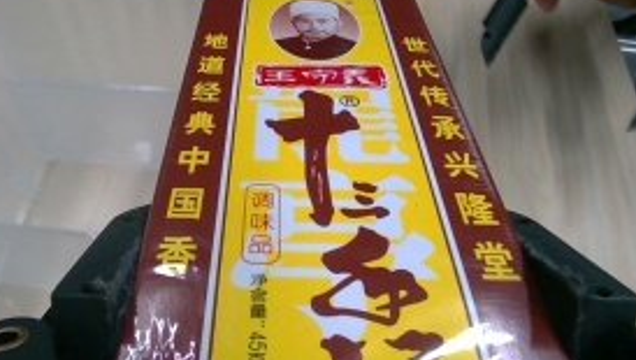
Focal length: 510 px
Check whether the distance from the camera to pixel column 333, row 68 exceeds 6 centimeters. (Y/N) Y
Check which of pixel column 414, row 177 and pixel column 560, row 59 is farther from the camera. Pixel column 560, row 59
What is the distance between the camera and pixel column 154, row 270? Approximately 6.7 centimeters
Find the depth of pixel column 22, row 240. Approximately 18.8 centimeters
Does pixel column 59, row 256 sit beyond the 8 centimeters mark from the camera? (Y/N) Y
